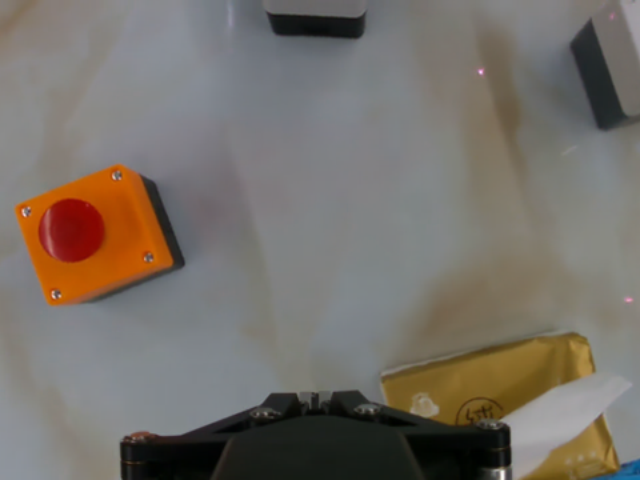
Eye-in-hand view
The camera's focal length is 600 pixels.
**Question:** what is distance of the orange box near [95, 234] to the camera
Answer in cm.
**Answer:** About 37.7 centimeters from the camera.

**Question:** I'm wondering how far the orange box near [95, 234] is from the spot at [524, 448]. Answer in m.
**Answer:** Approximately 0.290 meters.

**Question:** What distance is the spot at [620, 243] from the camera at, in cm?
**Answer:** Estimated at 44.1 centimeters.

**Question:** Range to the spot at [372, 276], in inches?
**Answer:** Roughly 17.6 inches.

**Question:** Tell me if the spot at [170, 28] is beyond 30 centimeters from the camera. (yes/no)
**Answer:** yes

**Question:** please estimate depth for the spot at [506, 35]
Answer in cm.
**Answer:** It's roughly 45.8 centimeters from the lens.

